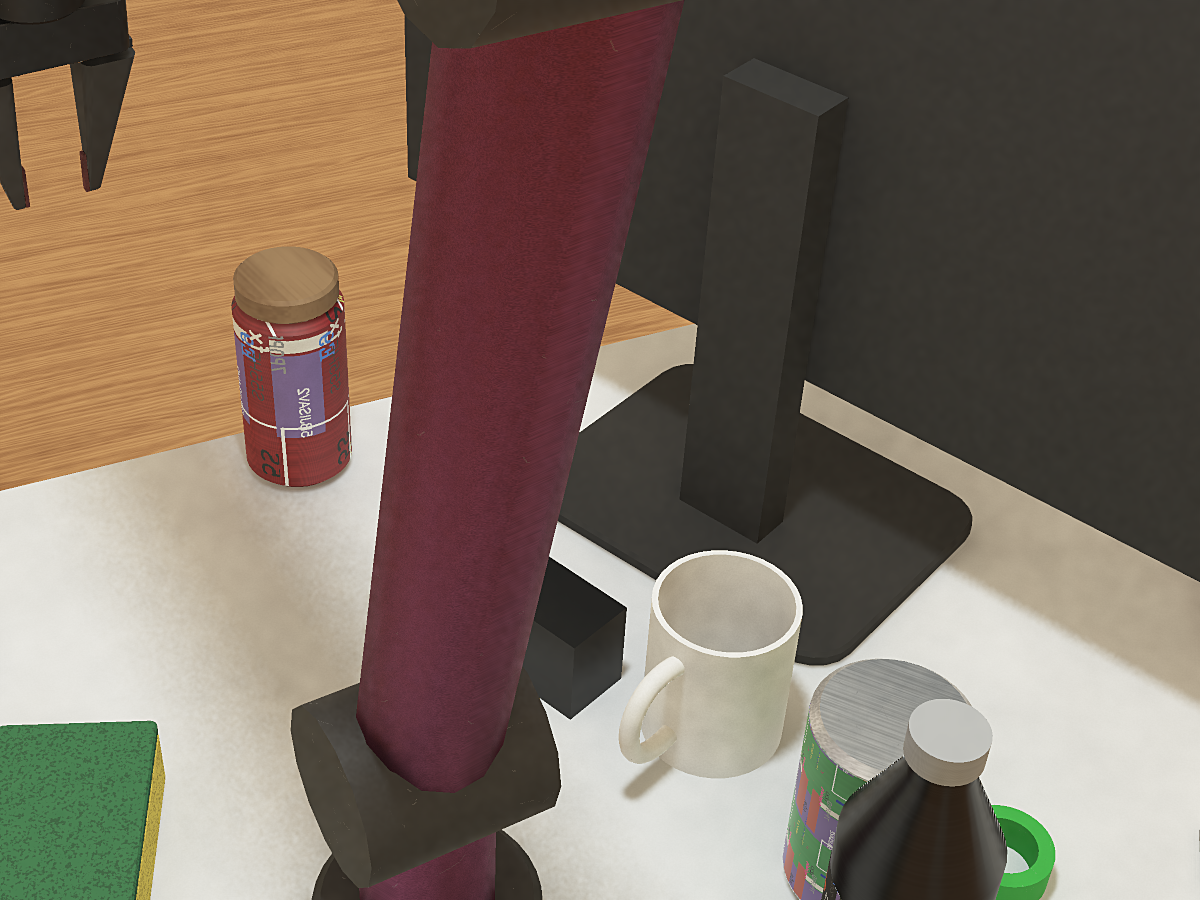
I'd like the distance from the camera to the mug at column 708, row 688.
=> 84.6 cm
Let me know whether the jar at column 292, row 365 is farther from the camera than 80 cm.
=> yes
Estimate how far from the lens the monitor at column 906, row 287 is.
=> 88.1 cm
